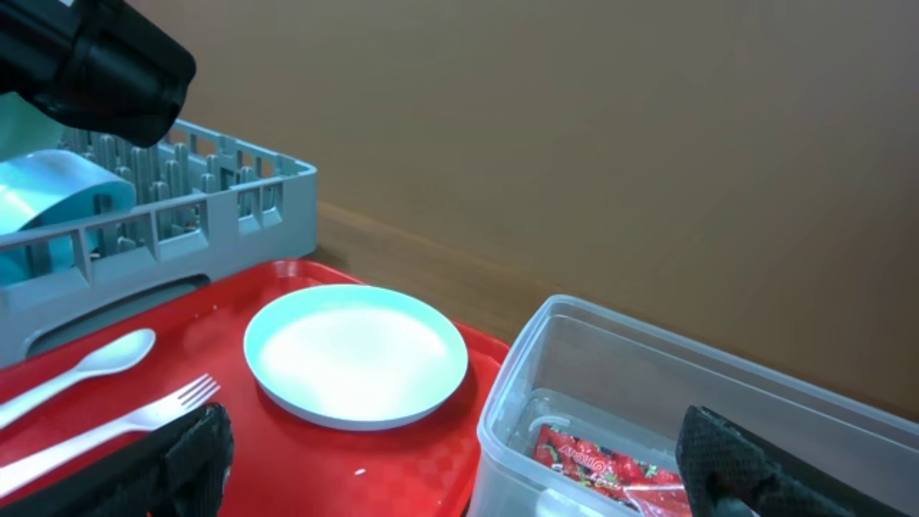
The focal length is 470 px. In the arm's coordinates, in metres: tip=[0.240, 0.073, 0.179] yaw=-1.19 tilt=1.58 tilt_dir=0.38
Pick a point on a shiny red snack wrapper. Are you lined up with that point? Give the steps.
Shiny red snack wrapper: pixel (633, 481)
Where the gripper would land if lowered straight down: below the image
Gap right in the image: about 0.162 m
Gap up in the image: about 0.157 m
Image right, in the arm's axes = (cos(yaw), sin(yaw)) = (cos(-1.19), sin(-1.19)) = (0.372, -0.928)
Image up, in the arm's axes = (-sin(yaw), cos(yaw)) = (0.928, 0.372)
Move = gap right * image right + gap up * image up = 0.162 * (0.372, -0.928) + 0.157 * (0.928, 0.372) = (0.206, -0.092) m
Target = tip + move = (0.240, 0.073) + (0.206, -0.092) = (0.446, -0.019) m
Distance to move = sqrt(0.206^2 + (-0.092)^2) = 0.226 m
Lined up (within 0.02 m)? 0.226 >= 0.02, so no
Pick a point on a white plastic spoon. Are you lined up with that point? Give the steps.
White plastic spoon: pixel (125, 351)
Where the gripper would land if lowered straight down: below the image
Gap right in the image: about -0.212 m
Gap up in the image: about 0.211 m
Image right, in the arm's axes = (cos(yaw), sin(yaw)) = (cos(-1.19), sin(-1.19)) = (0.372, -0.928)
Image up, in the arm's axes = (-sin(yaw), cos(yaw)) = (0.928, 0.372)
Move = gap right * image right + gap up * image up = -0.212 * (0.372, -0.928) + 0.211 * (0.928, 0.372) = (0.117, 0.275) m
Target = tip + move = (0.240, 0.073) + (0.117, 0.275) = (0.357, 0.348) m
Distance to move = sqrt(0.117^2 + 0.275^2) = 0.299 m
Lined up (within 0.02 m)? 0.299 >= 0.02, so no
